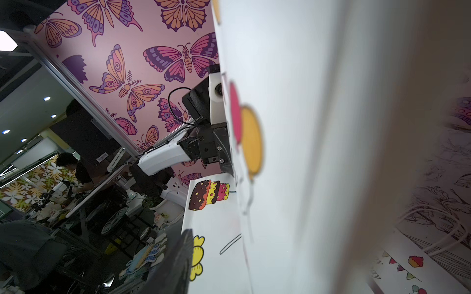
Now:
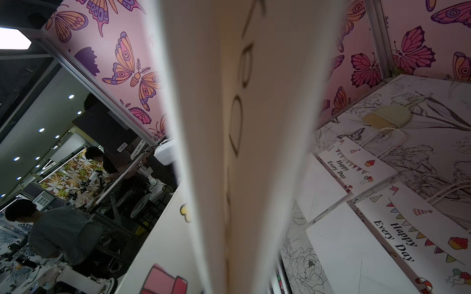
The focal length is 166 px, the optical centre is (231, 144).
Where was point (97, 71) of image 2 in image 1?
[85, 79]
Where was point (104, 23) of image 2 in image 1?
[98, 35]
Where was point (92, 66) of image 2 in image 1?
[80, 73]
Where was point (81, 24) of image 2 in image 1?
[74, 32]
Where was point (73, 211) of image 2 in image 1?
[33, 225]
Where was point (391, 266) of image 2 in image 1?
[361, 284]
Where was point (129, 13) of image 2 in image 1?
[126, 28]
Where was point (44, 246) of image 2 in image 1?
out of view
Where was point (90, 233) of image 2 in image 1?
[50, 251]
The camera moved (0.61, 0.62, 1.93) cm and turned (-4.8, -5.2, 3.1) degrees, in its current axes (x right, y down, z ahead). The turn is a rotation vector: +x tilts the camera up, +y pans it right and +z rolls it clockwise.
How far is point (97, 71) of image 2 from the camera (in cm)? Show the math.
In image 1: (85, 79)
Lens distortion: small, but non-square pixels can throw off triangulation
Depth by eye ≈ 65.1 cm
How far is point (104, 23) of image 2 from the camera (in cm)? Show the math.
In image 1: (98, 35)
Lens distortion: small, but non-square pixels can throw off triangulation
Depth by eye ≈ 59.0 cm
